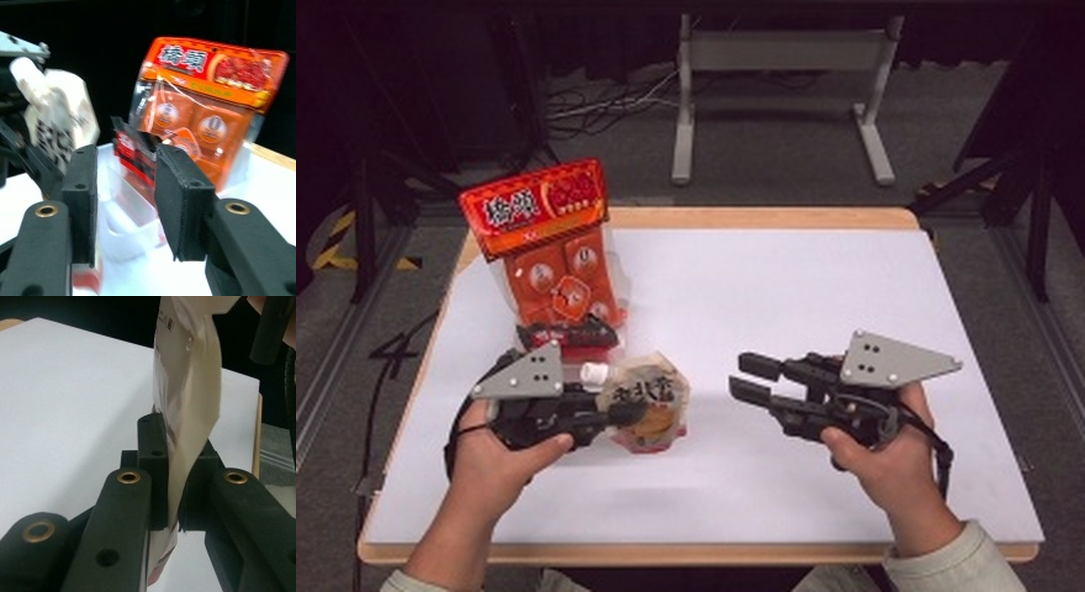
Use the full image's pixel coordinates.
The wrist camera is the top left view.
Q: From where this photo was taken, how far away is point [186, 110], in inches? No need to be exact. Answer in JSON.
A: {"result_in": 16}
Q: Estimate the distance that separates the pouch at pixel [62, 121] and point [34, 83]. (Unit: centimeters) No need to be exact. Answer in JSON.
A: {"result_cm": 4}
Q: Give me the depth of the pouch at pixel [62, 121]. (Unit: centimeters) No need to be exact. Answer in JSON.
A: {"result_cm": 16}
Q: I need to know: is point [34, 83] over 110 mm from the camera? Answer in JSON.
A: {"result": true}
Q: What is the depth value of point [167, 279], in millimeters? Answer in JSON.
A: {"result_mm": 298}
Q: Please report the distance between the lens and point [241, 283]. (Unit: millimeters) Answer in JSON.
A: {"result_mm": 58}
